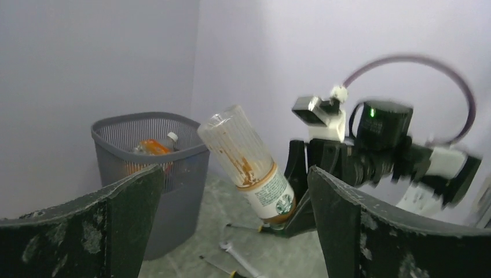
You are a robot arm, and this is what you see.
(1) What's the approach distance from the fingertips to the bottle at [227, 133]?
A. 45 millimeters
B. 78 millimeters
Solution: B
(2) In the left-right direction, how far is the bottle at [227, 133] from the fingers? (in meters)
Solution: 0.011 meters left
